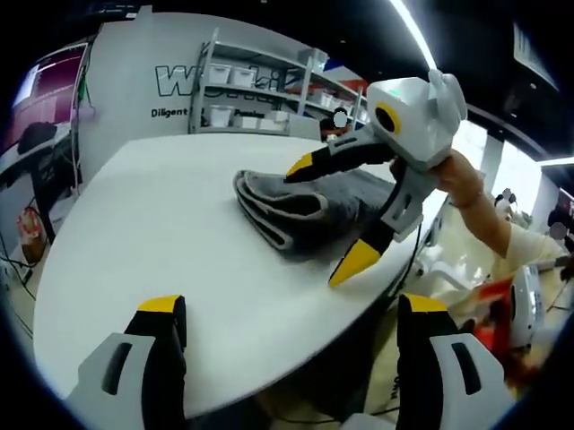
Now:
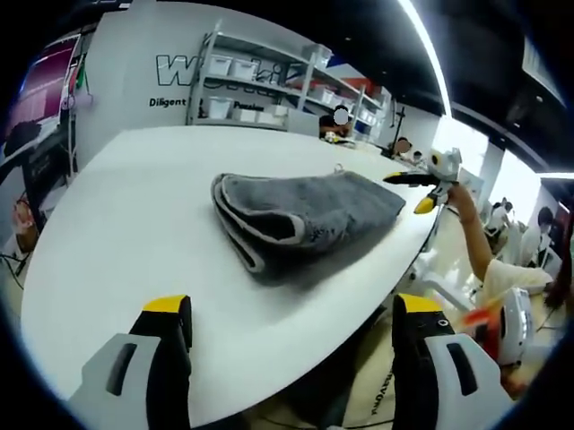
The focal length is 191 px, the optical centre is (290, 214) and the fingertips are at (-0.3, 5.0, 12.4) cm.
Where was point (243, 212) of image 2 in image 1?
[268, 199]
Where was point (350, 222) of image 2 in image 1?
[362, 205]
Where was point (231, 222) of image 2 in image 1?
[256, 209]
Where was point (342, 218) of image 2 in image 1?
[355, 201]
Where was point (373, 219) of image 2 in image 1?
[380, 205]
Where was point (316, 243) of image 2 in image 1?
[337, 218]
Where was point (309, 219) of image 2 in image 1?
[330, 198]
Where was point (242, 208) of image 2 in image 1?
[266, 196]
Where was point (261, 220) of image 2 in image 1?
[287, 203]
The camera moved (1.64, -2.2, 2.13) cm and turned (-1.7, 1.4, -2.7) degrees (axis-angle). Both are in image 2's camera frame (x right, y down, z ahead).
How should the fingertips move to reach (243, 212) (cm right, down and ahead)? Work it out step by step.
Match in image 1: (268, 199)
Lens distortion: small
Corrected for the turn = (268, 199) rotated by (1.7, -1.4, 2.7) degrees = (264, 192)
Disparity in x = 264 − 243 = 21 px
Pixels from centre = 264 − 290 = -26 px
Depth = (focal length × move right − pixels from centre × move ahead) / disparity = (191 × 1.64 − (-26) × 2.13) / 21 = (313.24 − (-55.38)) / 21 = 368.62 / 21 = 17.6 cm
Right of the camera = (x − centre x) × depth / focal length = (243 − 290) × 17.6 / 191 = -4.3 cm
Down from the camera = (y − centre y) × depth / focal length = (212 − 214) × 17.6 / 191 = -0.2 cm
Offset = (right, down, depth) − fingertips = (-4.3, -0.2, 17.6) − (-0.3, 5.0, 12.4) = (-4.0, -5.2, 5.2) cm
Would the fingertips close on that exact spot? no
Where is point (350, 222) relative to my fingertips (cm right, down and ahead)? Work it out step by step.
Match in image 1: (362, 205)
Lens distortion: too large to triangulate
Estimated depth ≈ 19.3 cm
Right of the camera ≈ 6.3 cm
Down from the camera ≈ 0.8 cm
Offset = (right, down, depth) − fingertips = (6.3, 0.8, 19.3) − (-0.3, 5.0, 12.4) = (6.6, -4.2, 6.9) cm
Would the fingertips close on that exact spot? no
